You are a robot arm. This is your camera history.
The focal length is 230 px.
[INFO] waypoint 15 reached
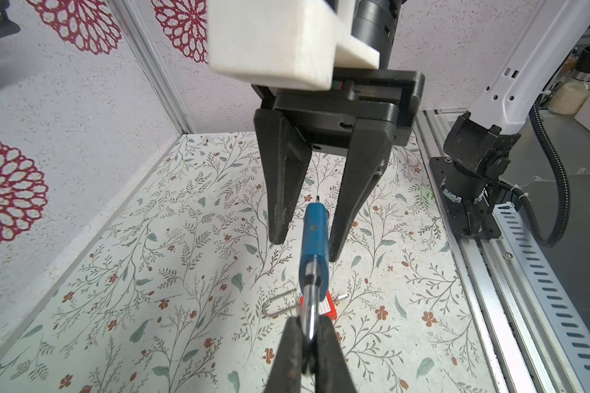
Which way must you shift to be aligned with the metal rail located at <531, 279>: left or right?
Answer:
Right
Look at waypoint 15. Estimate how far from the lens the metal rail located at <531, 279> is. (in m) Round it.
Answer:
0.34 m
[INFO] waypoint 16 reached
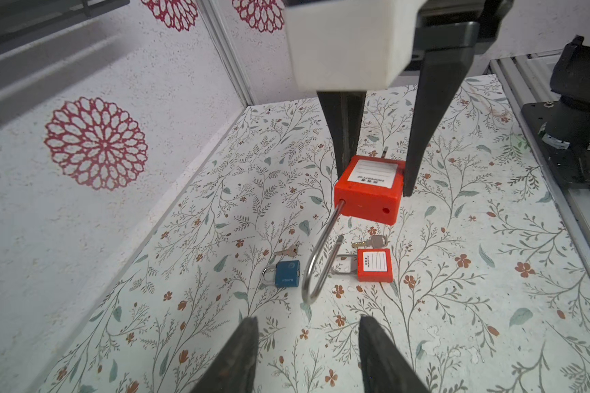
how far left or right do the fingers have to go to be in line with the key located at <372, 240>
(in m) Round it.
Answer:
Right by 0.10 m
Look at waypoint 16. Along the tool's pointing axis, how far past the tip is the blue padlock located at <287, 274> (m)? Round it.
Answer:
0.20 m
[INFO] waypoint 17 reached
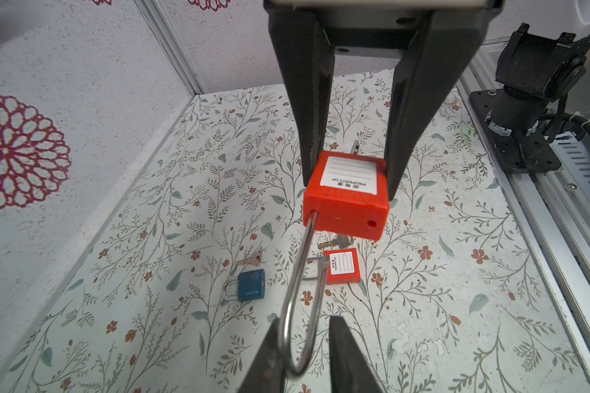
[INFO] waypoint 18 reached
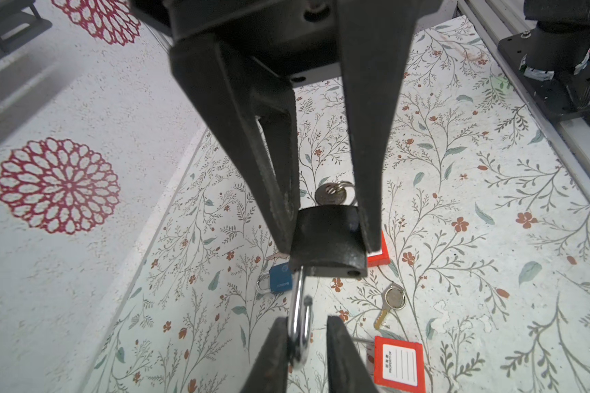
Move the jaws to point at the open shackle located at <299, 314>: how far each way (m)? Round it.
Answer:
Left by 0.00 m, up by 0.01 m
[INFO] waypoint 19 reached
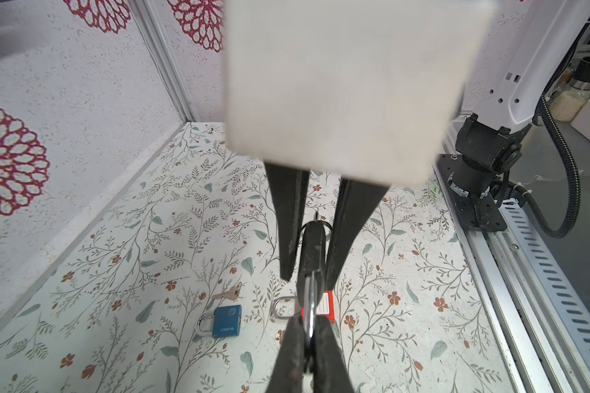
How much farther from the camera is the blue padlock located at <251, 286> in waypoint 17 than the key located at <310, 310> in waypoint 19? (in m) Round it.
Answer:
0.23 m
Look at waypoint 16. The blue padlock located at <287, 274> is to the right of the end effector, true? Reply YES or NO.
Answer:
NO
